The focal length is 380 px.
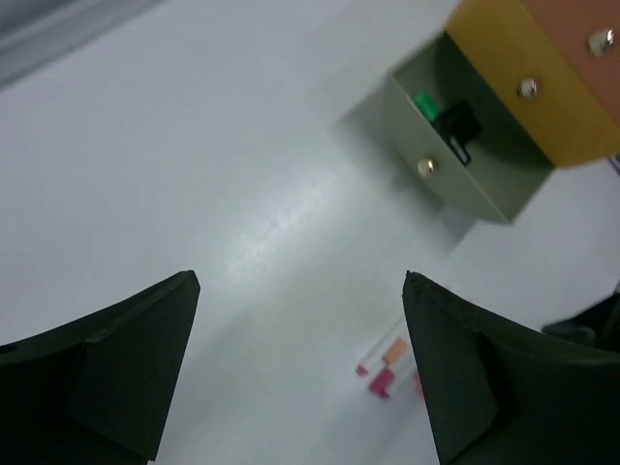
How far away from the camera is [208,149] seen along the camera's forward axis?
0.420 meters

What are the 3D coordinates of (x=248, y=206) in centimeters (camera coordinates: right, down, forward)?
(-7.3, -2.9, 42.3)

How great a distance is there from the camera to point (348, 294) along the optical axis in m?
0.442

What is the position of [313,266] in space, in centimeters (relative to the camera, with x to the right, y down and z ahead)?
(0.0, 3.9, 43.5)

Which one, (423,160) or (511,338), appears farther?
(423,160)

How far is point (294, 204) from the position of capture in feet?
1.443

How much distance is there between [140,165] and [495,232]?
1.492 ft

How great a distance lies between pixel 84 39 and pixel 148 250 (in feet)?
0.768

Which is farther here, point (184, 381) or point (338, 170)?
point (338, 170)

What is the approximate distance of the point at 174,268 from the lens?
0.389 metres

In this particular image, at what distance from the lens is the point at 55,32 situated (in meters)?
0.388

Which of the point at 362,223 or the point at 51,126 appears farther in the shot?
the point at 362,223

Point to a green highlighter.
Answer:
(424, 104)

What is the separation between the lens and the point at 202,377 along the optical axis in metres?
0.380

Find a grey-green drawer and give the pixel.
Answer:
(481, 177)

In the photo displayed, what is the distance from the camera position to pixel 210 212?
0.409 meters

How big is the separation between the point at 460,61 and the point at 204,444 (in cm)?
53.3

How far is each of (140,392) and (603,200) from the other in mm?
716

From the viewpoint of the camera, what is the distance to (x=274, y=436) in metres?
0.391
